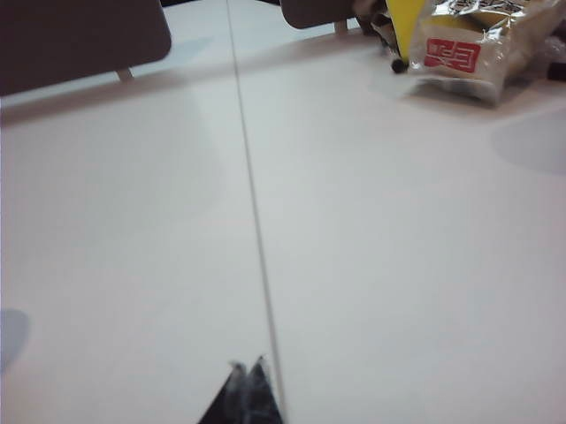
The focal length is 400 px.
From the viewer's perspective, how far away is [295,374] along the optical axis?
0.726ft

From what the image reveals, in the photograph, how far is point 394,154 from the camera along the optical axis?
0.381 meters

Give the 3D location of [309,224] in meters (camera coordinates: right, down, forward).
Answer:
(0.017, 0.011, 0.321)

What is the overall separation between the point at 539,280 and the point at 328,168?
0.198 metres

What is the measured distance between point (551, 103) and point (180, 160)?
389 millimetres

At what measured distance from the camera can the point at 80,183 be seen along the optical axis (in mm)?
447

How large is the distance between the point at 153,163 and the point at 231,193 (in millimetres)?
128

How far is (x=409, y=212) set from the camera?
1.021 ft

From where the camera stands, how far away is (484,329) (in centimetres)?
22.2

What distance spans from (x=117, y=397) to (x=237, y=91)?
45.8 cm

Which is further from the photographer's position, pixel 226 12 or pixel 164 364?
pixel 226 12

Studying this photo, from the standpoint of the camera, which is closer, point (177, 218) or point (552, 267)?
point (552, 267)

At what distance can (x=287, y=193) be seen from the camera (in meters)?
0.361

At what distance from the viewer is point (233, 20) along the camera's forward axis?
0.968 meters

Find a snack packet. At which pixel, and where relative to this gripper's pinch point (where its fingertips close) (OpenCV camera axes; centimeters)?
(455, 54), offset (18.0, -19.8, 32.0)

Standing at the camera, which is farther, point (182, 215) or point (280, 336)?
point (182, 215)

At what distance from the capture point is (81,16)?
25.73 inches

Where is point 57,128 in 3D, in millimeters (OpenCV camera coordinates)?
(-341, -122, 599)
